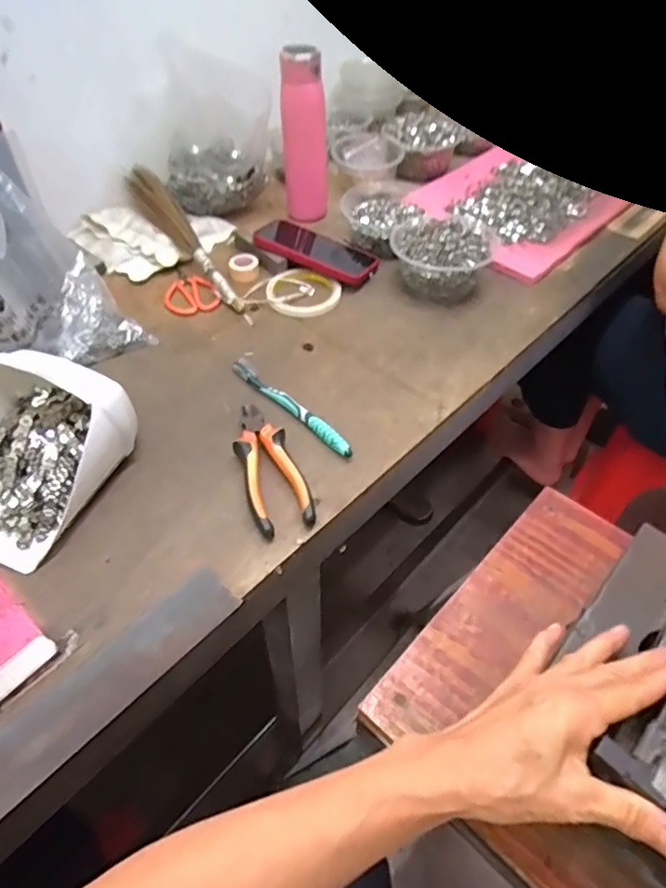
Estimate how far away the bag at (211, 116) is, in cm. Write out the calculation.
Opposite edges: (215, 56), (216, 216)
Real size across the line of sight ≈ 23.0 cm
Size in the image = √((216 - 215)² + (216 - 56)²) = 160 px
Focal length ≈ 570 px
Depth = focal length × real size / size in the image = 570 × 23.0 / 160 = 81.9 cm
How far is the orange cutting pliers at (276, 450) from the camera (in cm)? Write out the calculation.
Opposite edges: (240, 417), (274, 532)
Real size across the line of sight ≈ 11.6 cm
Size in the image = √((274 - 240)² + (532 - 417)²) = 120 px
Depth = focal length × real size / size in the image = 570 × 11.6 / 120 = 55.1 cm
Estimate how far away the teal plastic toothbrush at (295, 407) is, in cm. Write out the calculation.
Opposite edges: (234, 362), (352, 454)
Real size across the line of sight ≈ 16.0 cm
Size in the image = √((352 - 234)² + (454 - 362)²) = 150 px
Depth = focal length × real size / size in the image = 570 × 16.0 / 150 = 60.8 cm
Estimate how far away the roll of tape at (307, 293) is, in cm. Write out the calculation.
Opposite edges: (264, 293), (342, 293)
Real size across the line of sight ≈ 10.1 cm
Size in the image = 342 - 264 = 78 px
Depth = focal length × real size / size in the image = 570 × 10.1 / 78 = 73.8 cm
